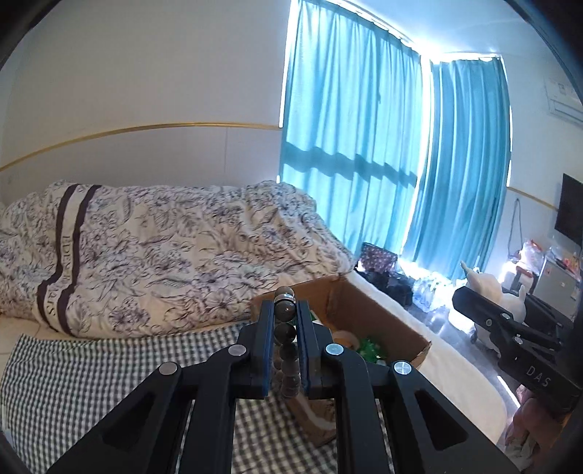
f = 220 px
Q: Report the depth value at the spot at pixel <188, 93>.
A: About 92.3 centimeters.
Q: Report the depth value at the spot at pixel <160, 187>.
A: About 78.0 centimeters.
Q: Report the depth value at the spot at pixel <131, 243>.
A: About 64.0 centimeters.
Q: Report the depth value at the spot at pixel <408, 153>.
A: About 173.2 centimeters.
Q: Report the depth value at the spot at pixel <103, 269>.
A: About 54.4 centimeters.
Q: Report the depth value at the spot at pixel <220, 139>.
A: About 110.8 centimeters.
